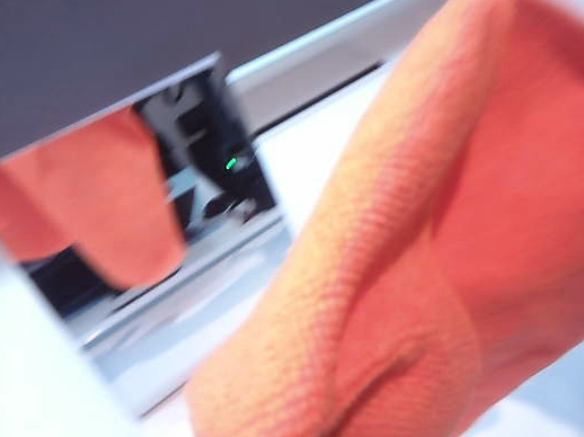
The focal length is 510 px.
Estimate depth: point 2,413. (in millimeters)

436 mm.

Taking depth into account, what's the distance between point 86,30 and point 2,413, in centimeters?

40 cm.

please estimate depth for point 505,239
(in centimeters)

12 cm.

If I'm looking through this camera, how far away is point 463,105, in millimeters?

101 mm.

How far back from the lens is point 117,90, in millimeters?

644 mm.

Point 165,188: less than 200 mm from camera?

Nope.

